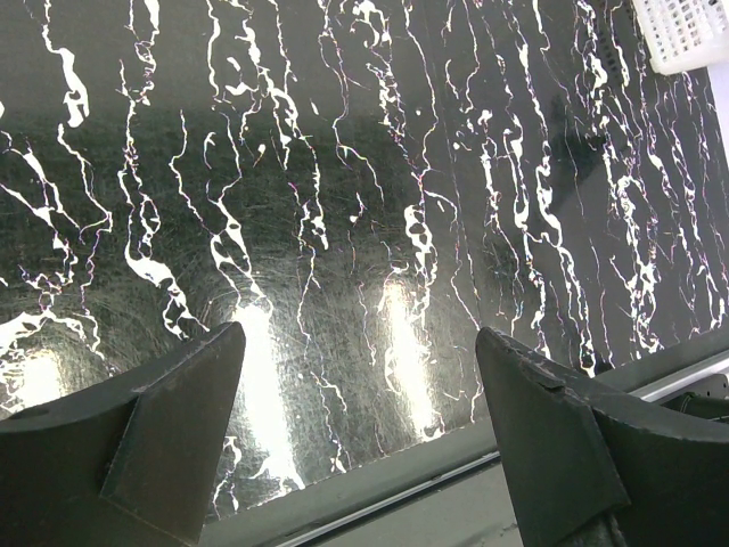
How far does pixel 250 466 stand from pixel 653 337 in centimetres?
48.4

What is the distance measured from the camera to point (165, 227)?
0.30m

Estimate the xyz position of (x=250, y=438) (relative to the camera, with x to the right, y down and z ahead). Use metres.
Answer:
(-0.083, 0.114, 0.315)

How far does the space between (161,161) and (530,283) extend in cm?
35.1

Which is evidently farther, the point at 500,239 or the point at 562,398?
the point at 500,239

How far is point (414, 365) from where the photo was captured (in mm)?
380

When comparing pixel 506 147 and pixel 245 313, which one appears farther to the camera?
pixel 506 147

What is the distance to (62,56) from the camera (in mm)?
287

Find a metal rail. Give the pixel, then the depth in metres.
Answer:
(375, 501), 0.355 metres

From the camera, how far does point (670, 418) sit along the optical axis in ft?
0.23

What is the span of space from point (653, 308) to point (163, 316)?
0.54m

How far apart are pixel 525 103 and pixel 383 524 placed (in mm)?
433

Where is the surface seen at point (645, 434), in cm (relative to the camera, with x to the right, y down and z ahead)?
(3.8, 2.2, 6.0)

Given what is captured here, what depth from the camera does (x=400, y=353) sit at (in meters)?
0.38

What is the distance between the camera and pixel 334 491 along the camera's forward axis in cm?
34.0

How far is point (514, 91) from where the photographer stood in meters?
0.47

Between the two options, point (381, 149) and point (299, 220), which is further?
point (381, 149)

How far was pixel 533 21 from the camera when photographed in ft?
1.62
